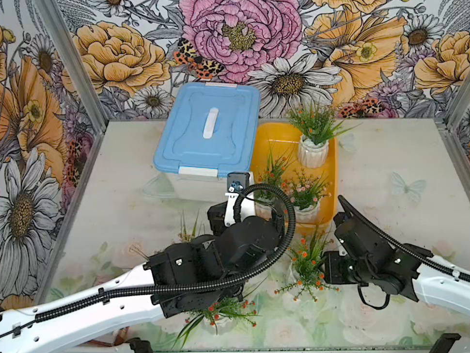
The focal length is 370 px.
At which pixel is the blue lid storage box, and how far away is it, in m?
(209, 130), 0.968 m
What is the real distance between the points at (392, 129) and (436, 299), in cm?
76.6
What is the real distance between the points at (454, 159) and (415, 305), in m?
0.518
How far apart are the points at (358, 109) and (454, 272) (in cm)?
79.2
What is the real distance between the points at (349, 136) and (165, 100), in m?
0.622
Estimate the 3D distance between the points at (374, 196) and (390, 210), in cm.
5.9
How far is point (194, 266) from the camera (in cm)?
48.8
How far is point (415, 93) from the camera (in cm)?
120.4
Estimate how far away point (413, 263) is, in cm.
59.3
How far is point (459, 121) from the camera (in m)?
1.251
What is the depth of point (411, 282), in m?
0.576
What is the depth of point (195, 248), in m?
0.519
